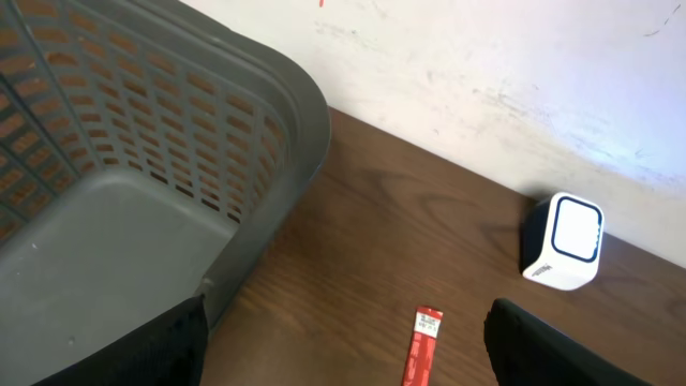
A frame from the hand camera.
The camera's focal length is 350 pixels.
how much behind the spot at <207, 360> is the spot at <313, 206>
12.3 centimetres
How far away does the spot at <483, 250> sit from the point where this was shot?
53.3 centimetres
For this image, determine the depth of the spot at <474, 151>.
57.7 centimetres
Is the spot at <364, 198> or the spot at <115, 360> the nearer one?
the spot at <115, 360>
